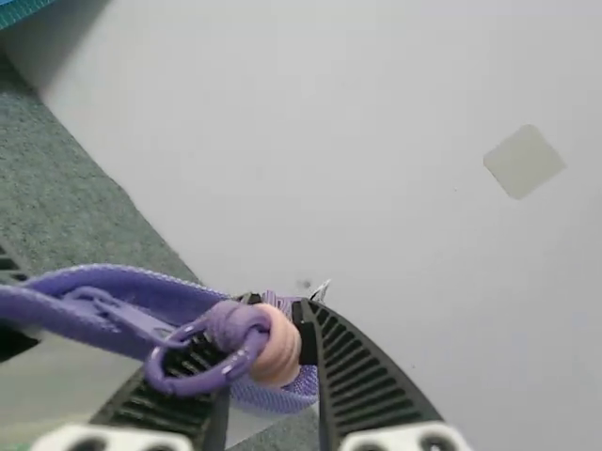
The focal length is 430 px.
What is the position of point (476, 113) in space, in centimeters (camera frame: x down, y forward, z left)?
(-10.1, 40.0, -16.8)

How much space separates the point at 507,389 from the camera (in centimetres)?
43.8

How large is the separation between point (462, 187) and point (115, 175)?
1.292ft

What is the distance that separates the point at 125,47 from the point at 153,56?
1.35 inches

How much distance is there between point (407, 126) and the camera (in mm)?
420

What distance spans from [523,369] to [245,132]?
0.38m

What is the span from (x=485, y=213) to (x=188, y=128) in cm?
32.9

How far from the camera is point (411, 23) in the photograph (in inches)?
15.75

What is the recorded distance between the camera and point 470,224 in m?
0.42

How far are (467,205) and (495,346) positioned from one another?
0.15 m

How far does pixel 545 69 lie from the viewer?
378mm

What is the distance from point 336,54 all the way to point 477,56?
13.1 cm

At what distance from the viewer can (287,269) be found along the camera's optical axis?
495 mm

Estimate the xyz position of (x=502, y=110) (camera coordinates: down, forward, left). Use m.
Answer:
(-0.102, 0.393, -0.189)

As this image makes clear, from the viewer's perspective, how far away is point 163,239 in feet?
1.71

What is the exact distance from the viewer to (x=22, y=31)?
0.48 metres

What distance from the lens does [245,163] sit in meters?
0.48

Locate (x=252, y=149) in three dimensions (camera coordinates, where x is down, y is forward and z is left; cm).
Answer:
(-8.0, 47.6, 4.9)
